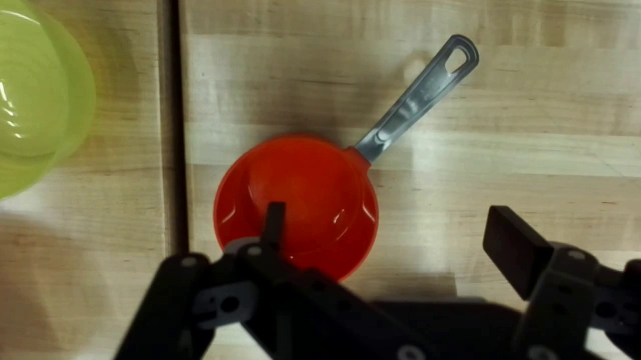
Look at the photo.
Q: Is it the spot at pixel x=594, y=194 or the spot at pixel x=348, y=329 that's farther from the camera?
A. the spot at pixel x=594, y=194
B. the spot at pixel x=348, y=329
A: A.
Q: Is it the spot at pixel x=278, y=232 or the spot at pixel x=537, y=132 that's farther from the camera?
A. the spot at pixel x=278, y=232
B. the spot at pixel x=537, y=132
A: B.
Q: Is it the spot at pixel x=107, y=316 or the spot at pixel x=50, y=58 that's farther from the camera?
A. the spot at pixel x=50, y=58
B. the spot at pixel x=107, y=316
A: B.
Q: Depth of the spot at pixel x=138, y=255 from the viewer?
A. 53.1 cm
B. 24.9 cm
C. 11.7 cm
D. 113.4 cm
A: B.
Q: Tell me how far it is between the spot at pixel x=594, y=194 and the spot at pixel x=138, y=255.
A. 30.8 cm
B. 54.5 cm
C. 96.4 cm
A: A.
